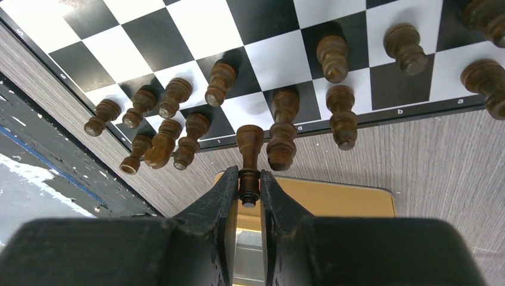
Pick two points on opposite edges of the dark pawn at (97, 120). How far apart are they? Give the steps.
Actual size: about 2.9 cm
Edges: (86, 132), (115, 103)
Apparent size = sqrt((115 - 86)^2 + (132 - 103)^2) = 41 px
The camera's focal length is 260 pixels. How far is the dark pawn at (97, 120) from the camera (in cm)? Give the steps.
Depth = focal length * actual size / apparent size = 260 * 2.9 / 41 = 18.4 cm
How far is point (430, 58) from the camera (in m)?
0.13
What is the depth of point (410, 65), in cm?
11.1
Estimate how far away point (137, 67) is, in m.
0.16
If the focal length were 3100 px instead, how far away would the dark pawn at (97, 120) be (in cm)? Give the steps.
Depth = focal length * actual size / apparent size = 3100 * 2.9 / 41 = 219.3 cm
